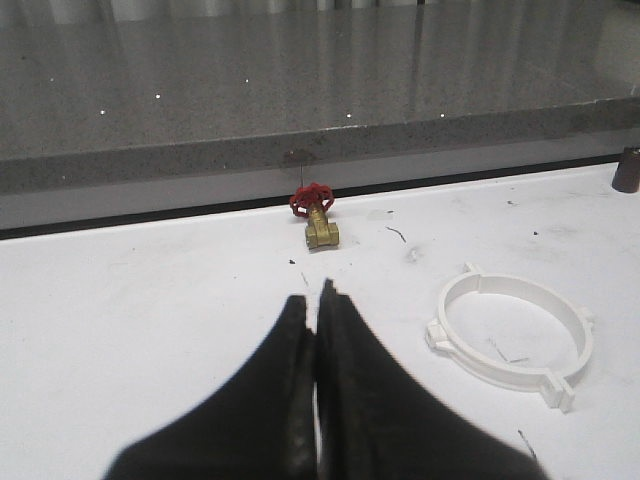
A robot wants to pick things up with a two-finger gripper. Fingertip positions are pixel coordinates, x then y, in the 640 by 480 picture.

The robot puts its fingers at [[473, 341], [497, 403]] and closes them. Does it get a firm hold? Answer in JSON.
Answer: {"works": true}

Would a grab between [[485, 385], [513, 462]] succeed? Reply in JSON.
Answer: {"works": false, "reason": "misses"}

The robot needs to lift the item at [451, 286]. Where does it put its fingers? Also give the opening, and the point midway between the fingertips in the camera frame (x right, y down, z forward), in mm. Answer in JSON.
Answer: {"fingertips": [[563, 350], [603, 366]], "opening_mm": 30, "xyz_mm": [210, 112, 396]}

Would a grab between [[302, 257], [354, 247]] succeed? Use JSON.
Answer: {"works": false, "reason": "slips"}

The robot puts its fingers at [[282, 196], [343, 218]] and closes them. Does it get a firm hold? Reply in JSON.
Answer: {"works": false, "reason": "blocked"}

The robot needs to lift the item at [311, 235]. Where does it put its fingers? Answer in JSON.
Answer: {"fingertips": [[282, 210], [340, 205]]}

